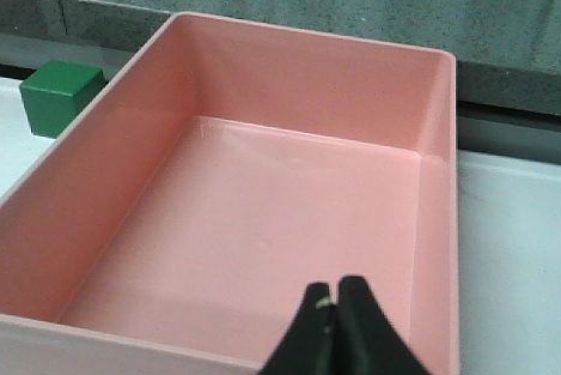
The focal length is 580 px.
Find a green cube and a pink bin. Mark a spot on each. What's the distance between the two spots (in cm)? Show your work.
Green cube: at (61, 88), depth ≈ 49.7 cm
Pink bin: at (255, 162), depth ≈ 50.7 cm
Difference in the image plane ≈ 17.3 cm
Depth difference = 50.7 − 49.7 = 1.0 cm
Distance = √(difference in the image plane² + depth difference²) = √(17.3² + 1.0²) = 17.3 cm
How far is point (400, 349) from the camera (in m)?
0.087
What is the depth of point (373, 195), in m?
0.485
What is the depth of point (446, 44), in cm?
51.7
